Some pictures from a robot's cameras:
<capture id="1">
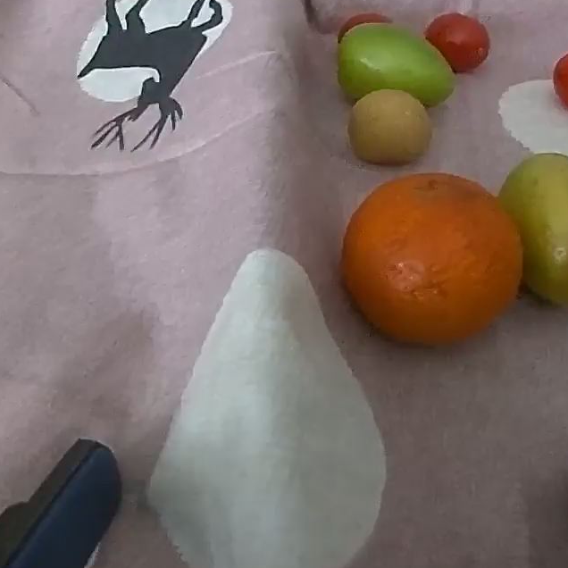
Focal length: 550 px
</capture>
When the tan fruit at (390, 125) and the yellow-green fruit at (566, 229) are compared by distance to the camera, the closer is the yellow-green fruit.
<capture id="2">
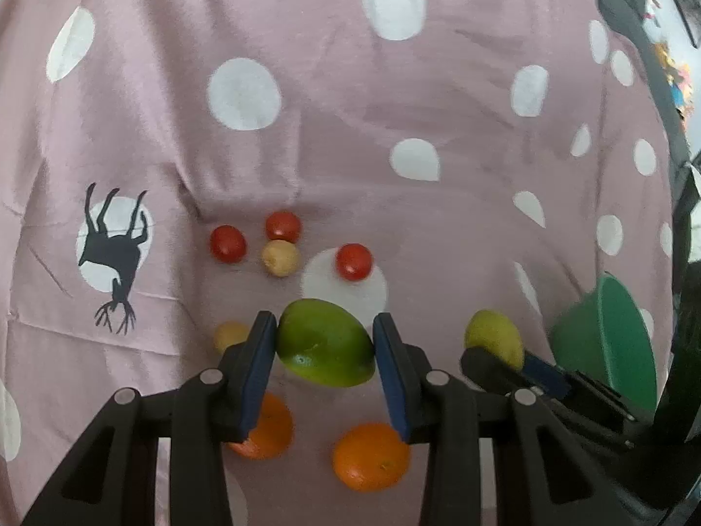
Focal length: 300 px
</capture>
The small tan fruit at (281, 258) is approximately 2.8 cm in width.
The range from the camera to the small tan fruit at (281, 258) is 20.9 cm.
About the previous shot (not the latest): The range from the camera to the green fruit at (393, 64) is 18.2 cm.
